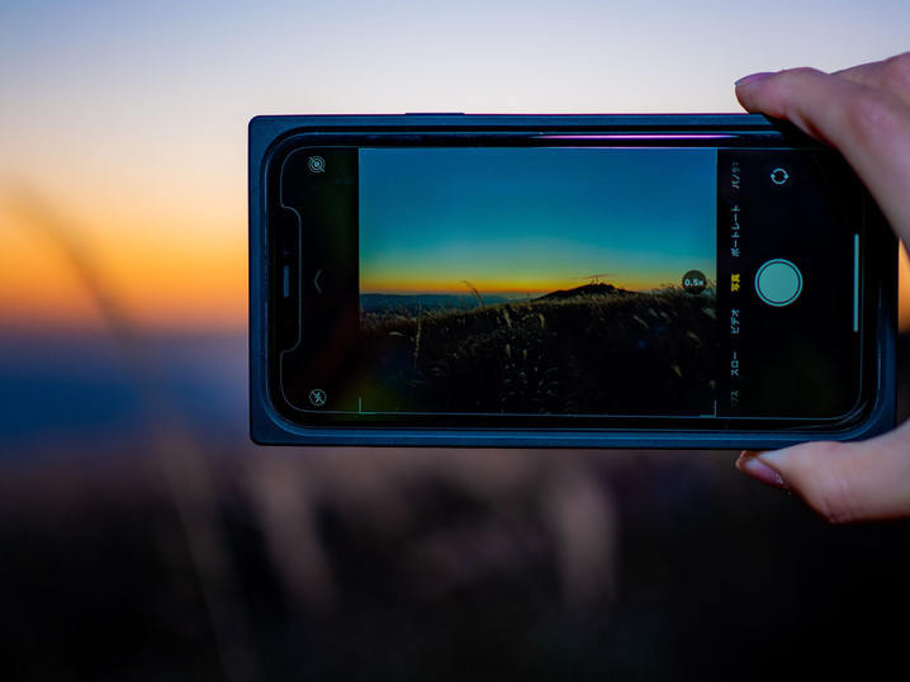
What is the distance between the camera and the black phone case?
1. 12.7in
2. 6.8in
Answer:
2
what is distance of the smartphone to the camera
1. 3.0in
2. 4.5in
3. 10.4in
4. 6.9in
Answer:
4
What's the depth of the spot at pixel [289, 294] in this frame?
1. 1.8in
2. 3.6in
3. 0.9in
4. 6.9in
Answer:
4
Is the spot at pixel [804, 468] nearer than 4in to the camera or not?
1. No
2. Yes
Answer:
1
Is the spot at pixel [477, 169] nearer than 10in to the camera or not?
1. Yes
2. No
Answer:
1
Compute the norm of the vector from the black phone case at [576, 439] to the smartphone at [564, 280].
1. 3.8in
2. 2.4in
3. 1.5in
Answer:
3
